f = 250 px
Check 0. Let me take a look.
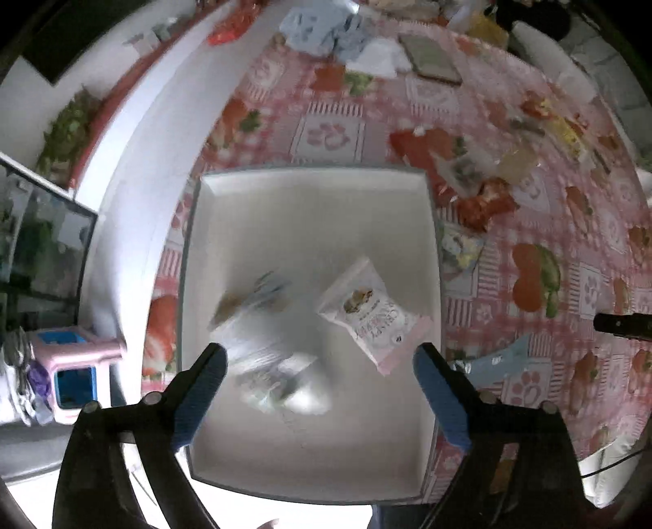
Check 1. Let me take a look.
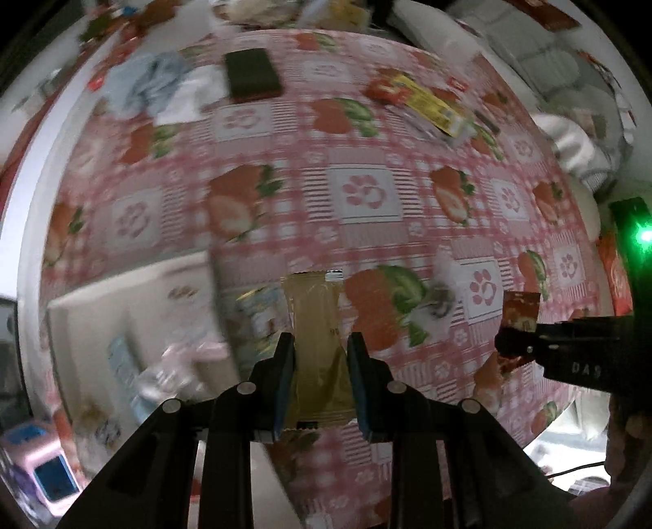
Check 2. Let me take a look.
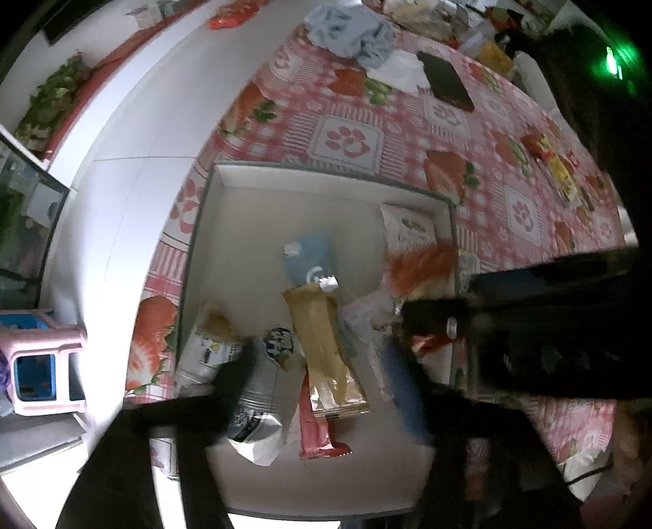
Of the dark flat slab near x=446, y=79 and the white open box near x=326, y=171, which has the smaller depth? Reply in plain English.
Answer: Looking at the dark flat slab near x=446, y=79 and the white open box near x=326, y=171, the camera sits closer to the white open box.
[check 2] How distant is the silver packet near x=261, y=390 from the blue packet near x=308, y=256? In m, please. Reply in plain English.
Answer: The Euclidean distance from the blue packet near x=308, y=256 to the silver packet near x=261, y=390 measures 0.108 meters.
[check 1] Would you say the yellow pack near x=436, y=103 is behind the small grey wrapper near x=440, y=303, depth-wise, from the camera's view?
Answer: Yes
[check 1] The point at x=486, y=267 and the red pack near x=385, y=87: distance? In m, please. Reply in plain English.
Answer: The straight-line distance between the point at x=486, y=267 and the red pack near x=385, y=87 is 0.279 meters.
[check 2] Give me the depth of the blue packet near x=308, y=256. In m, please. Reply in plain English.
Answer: The depth of the blue packet near x=308, y=256 is 0.195 meters.
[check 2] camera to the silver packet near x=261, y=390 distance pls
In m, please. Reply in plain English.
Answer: The silver packet near x=261, y=390 is at a depth of 0.124 meters.
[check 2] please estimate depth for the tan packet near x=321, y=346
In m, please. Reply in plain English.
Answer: The distance from the camera to the tan packet near x=321, y=346 is 0.159 meters.
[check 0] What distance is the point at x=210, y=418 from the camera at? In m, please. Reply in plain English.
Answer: The photo places the point at x=210, y=418 at a depth of 0.197 meters.
